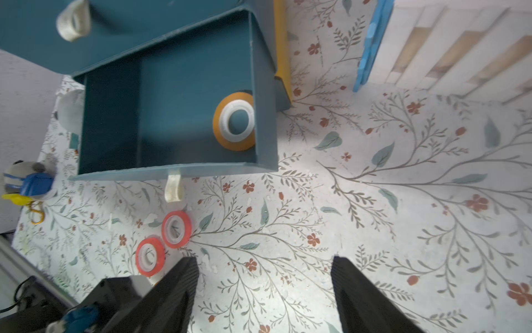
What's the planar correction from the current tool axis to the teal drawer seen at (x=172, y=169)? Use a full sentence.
The end effector points straight at the teal drawer seen at (x=172, y=169) after shifting 2.8 in left and 0.8 in up.

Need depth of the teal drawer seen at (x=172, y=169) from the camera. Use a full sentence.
The camera is separated from the teal drawer seen at (x=172, y=169) by 5.5 in.

